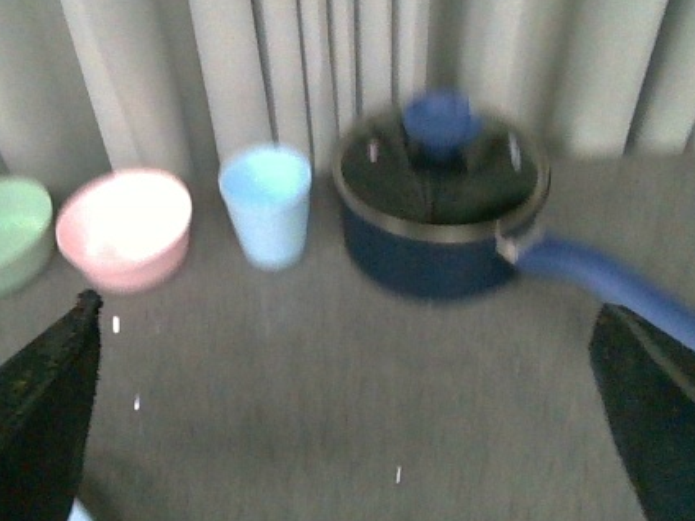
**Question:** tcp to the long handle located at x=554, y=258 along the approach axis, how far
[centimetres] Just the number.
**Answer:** 27.8

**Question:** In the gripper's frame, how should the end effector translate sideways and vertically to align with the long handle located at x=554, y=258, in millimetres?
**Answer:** right 172 / down 198

